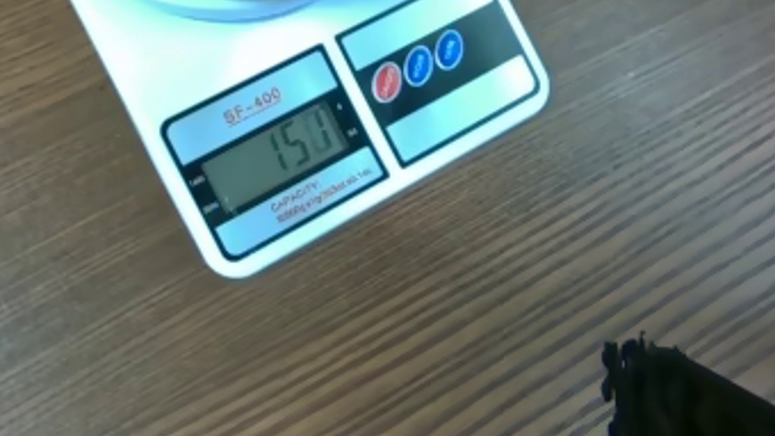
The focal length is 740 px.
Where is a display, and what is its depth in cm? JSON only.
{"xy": [302, 140], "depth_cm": 27.1}
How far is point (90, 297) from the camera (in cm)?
26.5
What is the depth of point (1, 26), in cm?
28.2
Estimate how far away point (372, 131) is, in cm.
27.6
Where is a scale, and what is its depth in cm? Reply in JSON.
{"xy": [313, 90], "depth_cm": 27.3}
